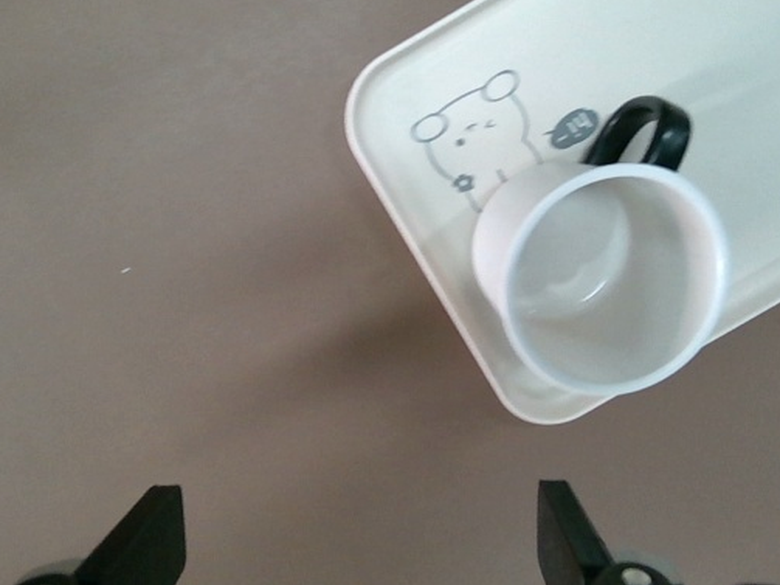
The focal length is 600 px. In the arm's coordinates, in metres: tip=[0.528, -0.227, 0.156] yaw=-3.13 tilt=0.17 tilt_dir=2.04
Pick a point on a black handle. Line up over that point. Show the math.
Black handle: at (670, 138)
Spot straight below the gripper: (358, 313)
Offset right in the image: about 0.127 m
Offset up in the image: about 0.091 m
Image right, in the arm's axes = (cos(yaw), sin(yaw)) = (cos(-3.13), sin(-3.13)) = (-1.000, -0.012)
Image up, in the arm's axes = (-sin(yaw), cos(yaw)) = (0.012, -1.000)
Move = offset right * image right + offset up * image up = 0.127 * (-1.000, -0.012) + 0.091 * (0.012, -1.000) = (-0.126, -0.093) m
Target = tip + move = (0.528, -0.227) + (-0.126, -0.093) = (0.402, -0.320) m
Distance to move = sqrt((-0.126)^2 + (-0.093)^2) = 0.157 m
Lined up before moving (within 0.02 m)? 0.157 >= 0.02, so no
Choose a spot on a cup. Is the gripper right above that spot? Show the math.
Cup: at (602, 253)
Spot straight below the gripper: (358, 313)
Offset right in the image: about 0.132 m
Offset up in the image: about 0.027 m
Image right, in the arm's axes = (cos(yaw), sin(yaw)) = (cos(-3.13), sin(-3.13)) = (-1.000, -0.012)
Image up, in the arm's axes = (-sin(yaw), cos(yaw)) = (0.012, -1.000)
Move = offset right * image right + offset up * image up = 0.132 * (-1.000, -0.012) + 0.027 * (0.012, -1.000) = (-0.132, -0.029) m
Target = tip + move = (0.528, -0.227) + (-0.132, -0.029) = (0.396, -0.256) m
Distance to move = sqrt((-0.132)^2 + (-0.029)^2) = 0.135 m
Lined up (within 0.02 m)? 0.135 >= 0.02, so no
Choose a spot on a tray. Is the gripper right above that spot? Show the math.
Tray: at (740, 5)
Spot straight below the gripper: (358, 313)
Offset right in the image: about 0.197 m
Offset up in the image: about 0.154 m
Image right, in the arm's axes = (cos(yaw), sin(yaw)) = (cos(-3.13), sin(-3.13)) = (-1.000, -0.012)
Image up, in the arm's axes = (-sin(yaw), cos(yaw)) = (0.012, -1.000)
Move = offset right * image right + offset up * image up = 0.197 * (-1.000, -0.012) + 0.154 * (0.012, -1.000) = (-0.195, -0.156) m
Target = tip + move = (0.528, -0.227) + (-0.195, -0.156) = (0.333, -0.383) m
Distance to move = sqrt((-0.195)^2 + (-0.156)^2) = 0.250 m
Lined up (within 0.02 m)? 0.250 >= 0.02, so no
